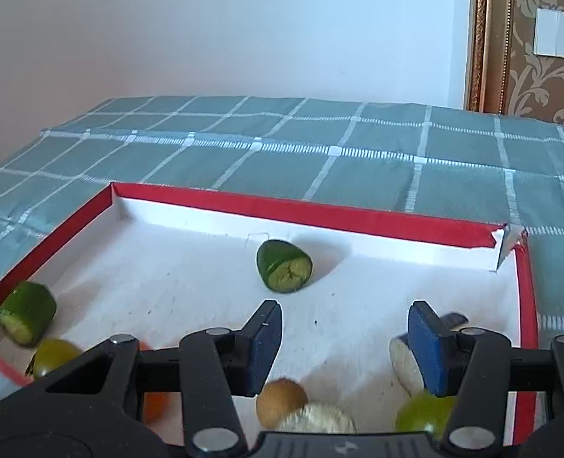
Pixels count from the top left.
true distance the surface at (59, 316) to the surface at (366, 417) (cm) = 20.6
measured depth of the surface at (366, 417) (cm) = 19.4
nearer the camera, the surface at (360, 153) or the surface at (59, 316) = surface at (59, 316)
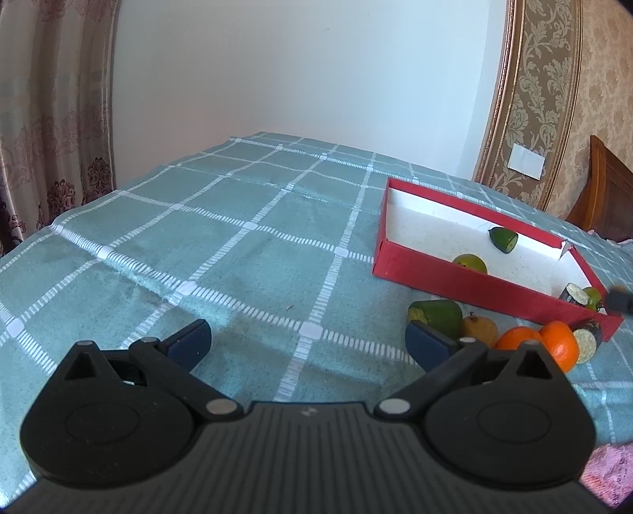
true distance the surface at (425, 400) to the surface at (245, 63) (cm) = 89.1
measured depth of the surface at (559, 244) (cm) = 32.6
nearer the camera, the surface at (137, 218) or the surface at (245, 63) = surface at (137, 218)
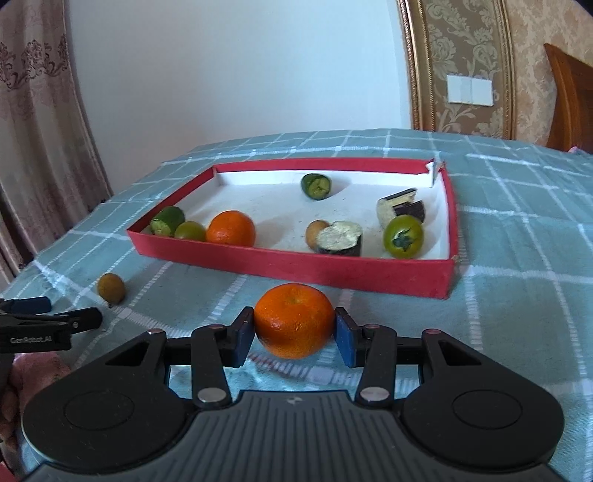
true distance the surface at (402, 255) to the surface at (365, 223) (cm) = 7.1
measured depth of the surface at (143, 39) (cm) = 66.4
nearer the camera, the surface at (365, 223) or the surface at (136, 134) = surface at (365, 223)
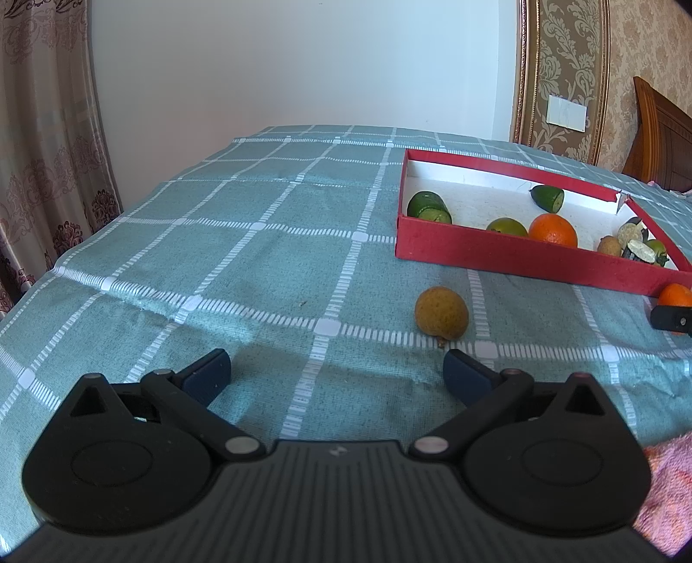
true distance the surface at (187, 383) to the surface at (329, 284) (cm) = 12.3
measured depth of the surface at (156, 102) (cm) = 70.5
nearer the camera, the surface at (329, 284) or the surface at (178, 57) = surface at (329, 284)
